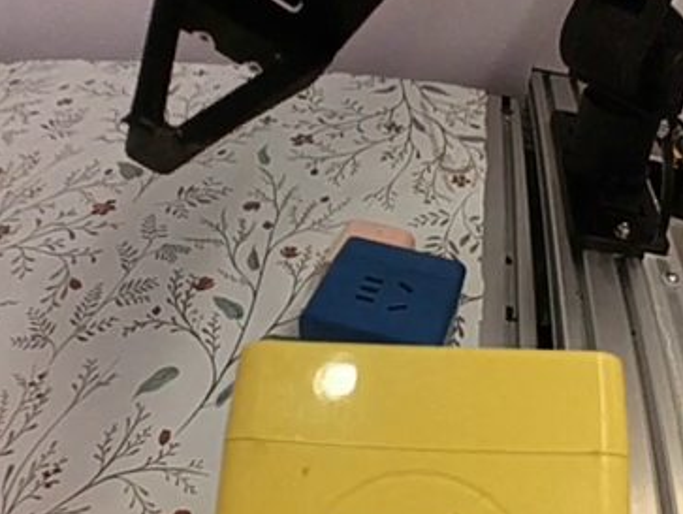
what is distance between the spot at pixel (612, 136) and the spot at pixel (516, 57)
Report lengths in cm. It comes to 25.1 cm.
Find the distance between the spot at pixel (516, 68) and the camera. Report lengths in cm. I'd estimate 64.1 cm.
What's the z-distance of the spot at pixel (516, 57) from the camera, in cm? Its depth is about 63.4 cm.
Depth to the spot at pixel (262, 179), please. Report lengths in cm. Approximately 45.1 cm.
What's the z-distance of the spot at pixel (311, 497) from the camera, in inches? The depth is 3.2 in.
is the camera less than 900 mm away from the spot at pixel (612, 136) yep
